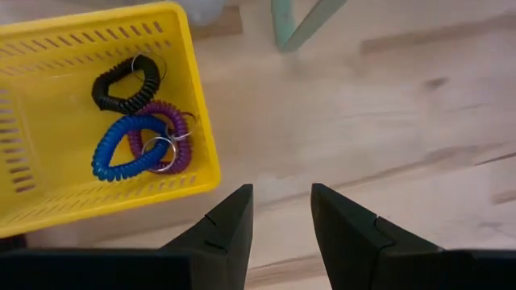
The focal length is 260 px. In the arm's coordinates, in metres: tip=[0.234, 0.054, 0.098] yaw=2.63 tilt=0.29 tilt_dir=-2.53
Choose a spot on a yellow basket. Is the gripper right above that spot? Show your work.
Yellow basket: at (58, 51)
Going straight down, the gripper lands at: (255, 157)
Offset right in the image ≈ -0.133 m
Offset up in the image ≈ 0.078 m
Image right, in the arm's axes = (cos(yaw), sin(yaw)) = (cos(2.63), sin(2.63)) = (-0.872, 0.490)
Image up, in the arm's axes = (-sin(yaw), cos(yaw)) = (-0.490, -0.872)
Move = offset right × image right + offset up × image up = -0.133 × (-0.872, 0.490) + 0.078 × (-0.490, -0.872) = (0.078, -0.133) m
Target = tip + move = (0.234, 0.054) + (0.078, -0.133) = (0.312, -0.079) m
Distance to move = √(0.078² + (-0.133)²) = 0.154 m
Lined up (within 0.02 m)? 0.154 ≥ 0.02, so no
